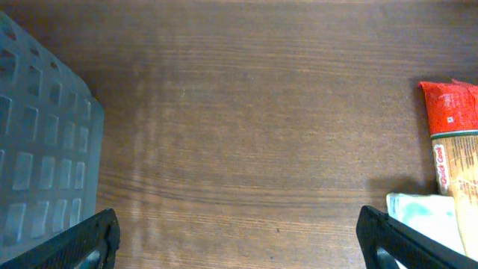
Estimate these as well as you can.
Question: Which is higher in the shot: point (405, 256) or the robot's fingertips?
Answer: The robot's fingertips.

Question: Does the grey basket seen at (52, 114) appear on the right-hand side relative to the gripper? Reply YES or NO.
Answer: NO.

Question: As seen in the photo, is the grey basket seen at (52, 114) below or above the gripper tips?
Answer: Above.

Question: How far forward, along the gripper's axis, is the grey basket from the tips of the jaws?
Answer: ~13 centimetres.

